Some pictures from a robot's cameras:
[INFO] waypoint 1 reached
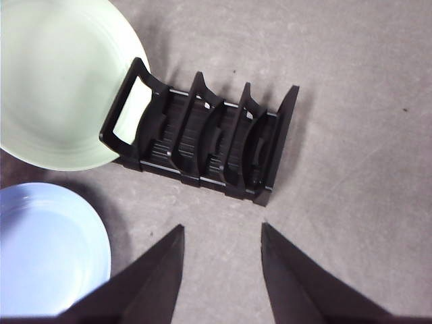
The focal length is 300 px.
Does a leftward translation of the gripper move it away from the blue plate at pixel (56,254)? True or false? false
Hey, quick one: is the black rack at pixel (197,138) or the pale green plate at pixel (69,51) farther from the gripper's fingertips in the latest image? pale green plate
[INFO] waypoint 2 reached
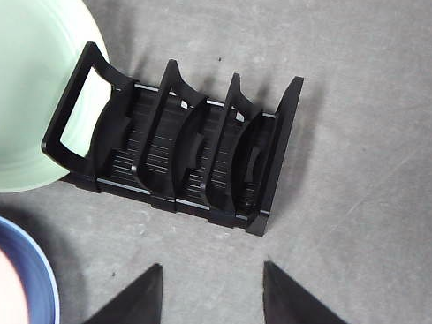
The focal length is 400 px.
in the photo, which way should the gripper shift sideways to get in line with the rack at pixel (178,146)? left
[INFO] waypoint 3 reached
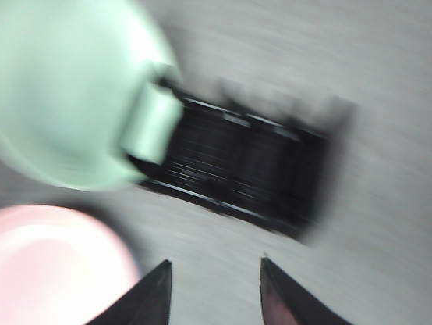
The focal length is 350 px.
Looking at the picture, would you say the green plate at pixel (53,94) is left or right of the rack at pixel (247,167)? left
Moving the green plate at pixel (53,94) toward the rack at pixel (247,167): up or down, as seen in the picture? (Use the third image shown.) down
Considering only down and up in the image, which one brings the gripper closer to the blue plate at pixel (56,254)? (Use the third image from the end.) down
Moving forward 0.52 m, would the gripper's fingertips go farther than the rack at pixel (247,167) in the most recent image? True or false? true
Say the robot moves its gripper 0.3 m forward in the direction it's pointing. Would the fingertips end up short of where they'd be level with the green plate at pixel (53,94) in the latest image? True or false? false
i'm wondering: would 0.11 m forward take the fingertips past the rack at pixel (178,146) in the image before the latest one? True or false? false
